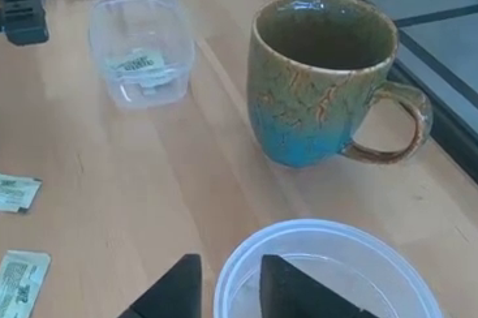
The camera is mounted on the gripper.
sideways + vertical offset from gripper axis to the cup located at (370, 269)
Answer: Right by 8.9 centimeters; down by 5.5 centimeters.
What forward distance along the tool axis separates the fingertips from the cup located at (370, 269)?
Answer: Approx. 10.7 centimeters.
